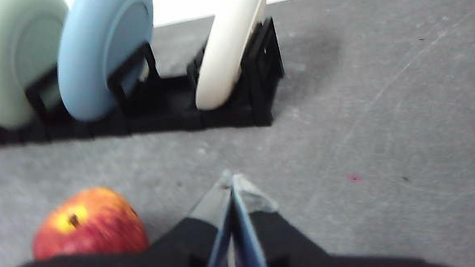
Input: If every pixel's y were replaced by height minus y, which side would the apple land on, left or right?
Output: Left.
Input: Should a hand pushing the apple toward the gripper rest on its right side, camera's view?
Output: No.
